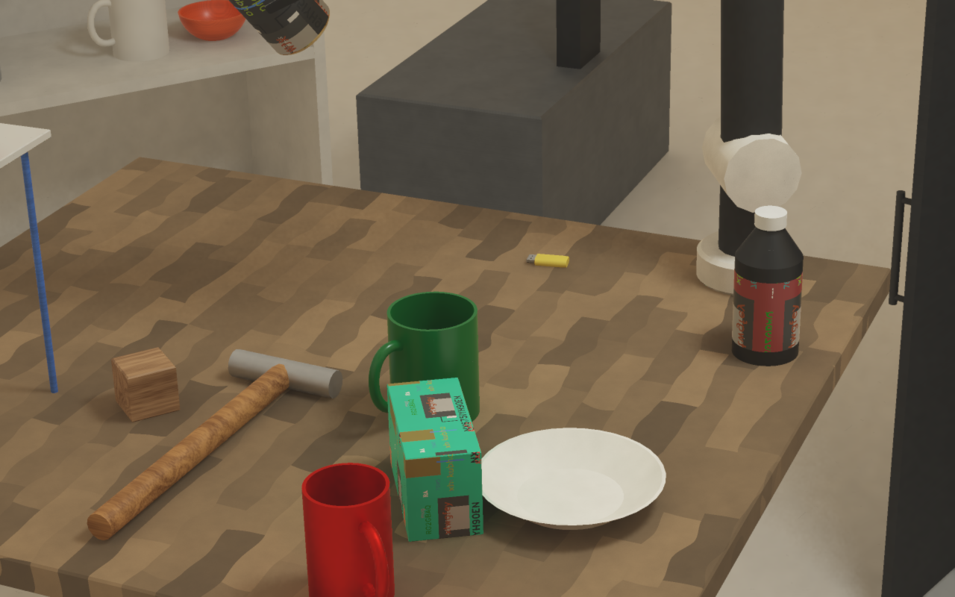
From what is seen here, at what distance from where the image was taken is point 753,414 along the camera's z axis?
185.3cm

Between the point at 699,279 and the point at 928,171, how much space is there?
1.598 ft

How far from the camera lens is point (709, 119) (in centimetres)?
449.2

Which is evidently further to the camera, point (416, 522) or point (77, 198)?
point (77, 198)

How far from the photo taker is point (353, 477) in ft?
5.229

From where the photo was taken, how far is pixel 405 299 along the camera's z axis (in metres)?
1.855

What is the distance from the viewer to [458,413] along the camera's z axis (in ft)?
5.587

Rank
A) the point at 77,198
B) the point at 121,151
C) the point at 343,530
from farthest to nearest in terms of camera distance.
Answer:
the point at 121,151 → the point at 77,198 → the point at 343,530

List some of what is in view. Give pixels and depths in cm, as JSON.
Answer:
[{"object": "cube", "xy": [145, 384], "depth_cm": 185.5}, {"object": "box", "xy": [435, 460], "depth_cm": 164.1}]

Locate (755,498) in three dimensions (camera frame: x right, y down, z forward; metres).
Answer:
(0.236, 0.170, 1.722)

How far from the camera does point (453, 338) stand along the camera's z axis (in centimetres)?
180.1

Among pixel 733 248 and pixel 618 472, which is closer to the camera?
pixel 618 472

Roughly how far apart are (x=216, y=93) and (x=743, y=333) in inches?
59.48

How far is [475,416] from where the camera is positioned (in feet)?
6.089

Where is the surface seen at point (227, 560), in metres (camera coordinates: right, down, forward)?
(-0.204, 0.213, 1.652)

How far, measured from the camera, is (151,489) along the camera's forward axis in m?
1.720

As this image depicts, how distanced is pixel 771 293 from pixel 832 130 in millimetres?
2583

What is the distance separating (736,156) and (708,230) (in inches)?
76.40
